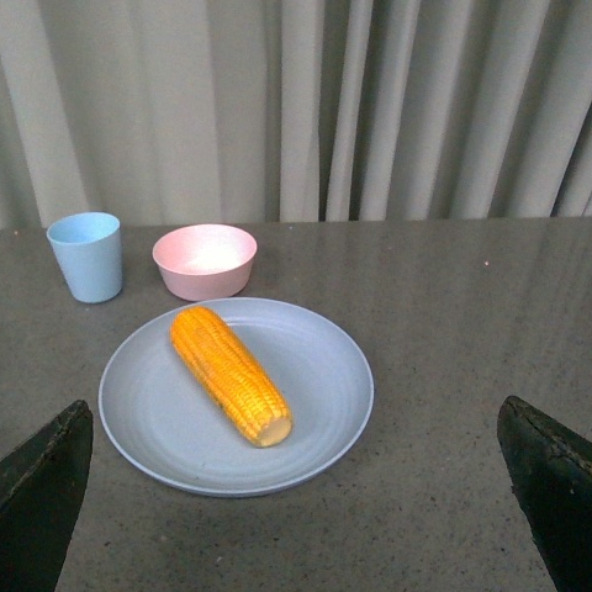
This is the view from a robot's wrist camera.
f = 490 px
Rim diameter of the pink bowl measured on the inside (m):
0.115
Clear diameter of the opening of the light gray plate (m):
0.213
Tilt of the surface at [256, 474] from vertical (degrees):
86
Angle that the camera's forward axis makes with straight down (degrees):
57
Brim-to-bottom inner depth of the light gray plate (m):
0.023
